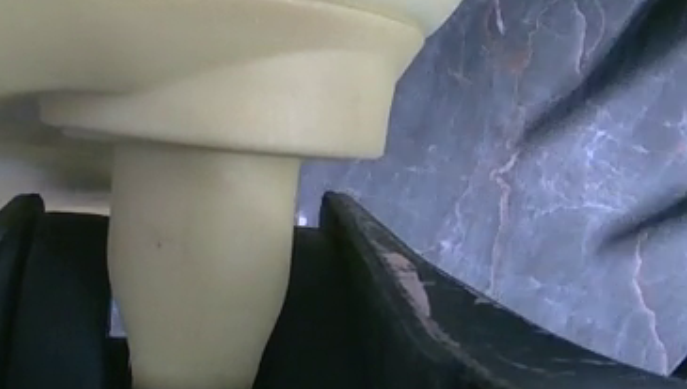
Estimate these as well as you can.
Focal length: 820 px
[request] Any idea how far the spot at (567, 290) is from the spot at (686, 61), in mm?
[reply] 105 mm
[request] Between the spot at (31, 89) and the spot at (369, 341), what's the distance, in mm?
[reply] 56 mm
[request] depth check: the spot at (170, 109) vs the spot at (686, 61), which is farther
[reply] the spot at (686, 61)
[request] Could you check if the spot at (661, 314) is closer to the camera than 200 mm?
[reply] no
